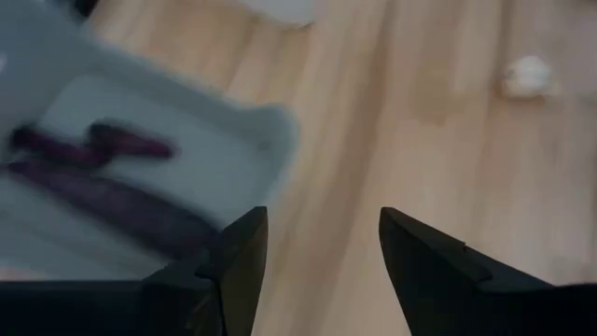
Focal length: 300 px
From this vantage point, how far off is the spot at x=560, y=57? Somewhere near 34.9 centimetres.
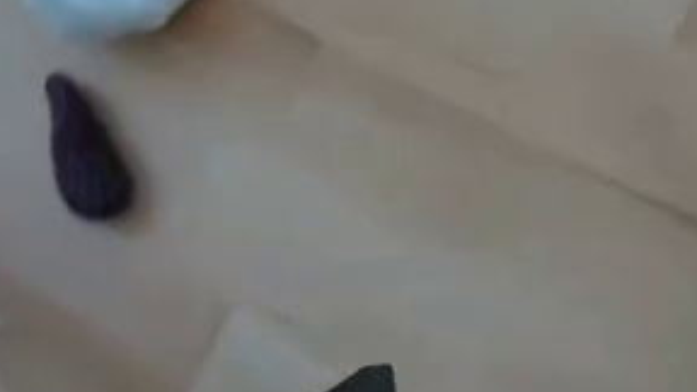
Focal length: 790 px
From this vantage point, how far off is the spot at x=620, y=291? Somewhere near 21.9 centimetres.
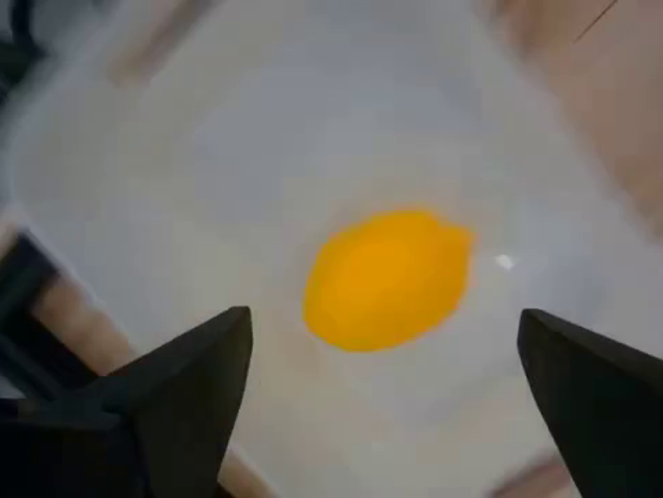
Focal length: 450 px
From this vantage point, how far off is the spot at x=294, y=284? Somewhere near 21.2 centimetres.
